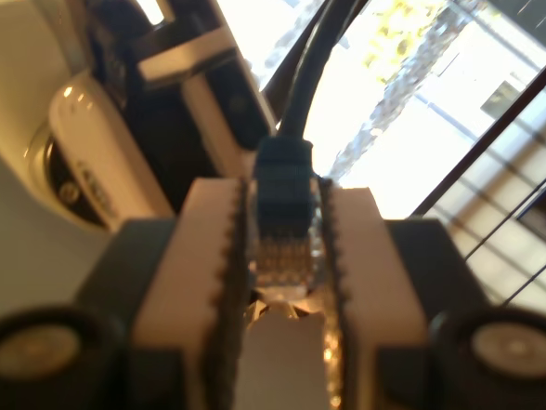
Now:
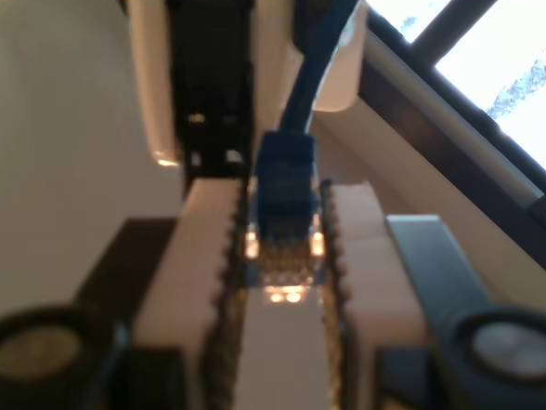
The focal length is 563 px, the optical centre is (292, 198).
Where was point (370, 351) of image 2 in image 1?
on the gripper
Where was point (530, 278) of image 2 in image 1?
hidden
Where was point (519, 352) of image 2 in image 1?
on the gripper
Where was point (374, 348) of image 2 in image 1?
on the gripper
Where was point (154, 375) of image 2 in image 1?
on the gripper
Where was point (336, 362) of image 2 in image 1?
on the gripper
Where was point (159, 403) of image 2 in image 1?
on the gripper
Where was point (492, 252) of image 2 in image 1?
hidden
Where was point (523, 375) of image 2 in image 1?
on the gripper
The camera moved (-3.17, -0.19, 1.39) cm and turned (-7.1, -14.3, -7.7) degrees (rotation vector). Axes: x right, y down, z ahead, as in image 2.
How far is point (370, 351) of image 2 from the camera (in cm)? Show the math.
In image 1: it moves with the camera, so can't triangulate
Estimated depth ≈ 7.7 cm
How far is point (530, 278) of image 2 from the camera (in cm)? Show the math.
In image 1: hidden, so can't triangulate
Estimated depth ≈ 247.5 cm
